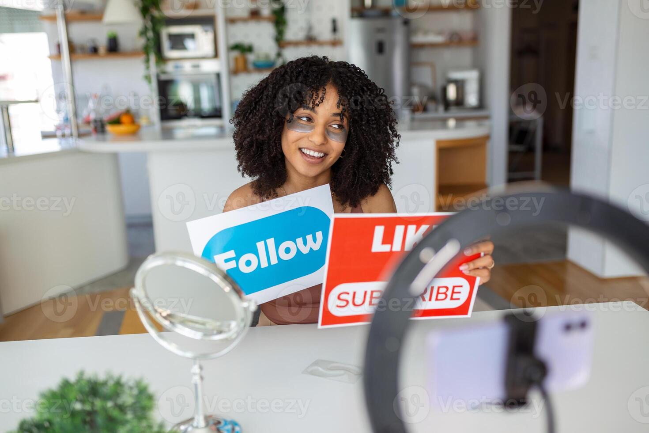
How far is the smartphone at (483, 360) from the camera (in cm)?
39.6
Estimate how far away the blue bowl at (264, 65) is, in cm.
503.5
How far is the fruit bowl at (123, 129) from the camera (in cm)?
356.4
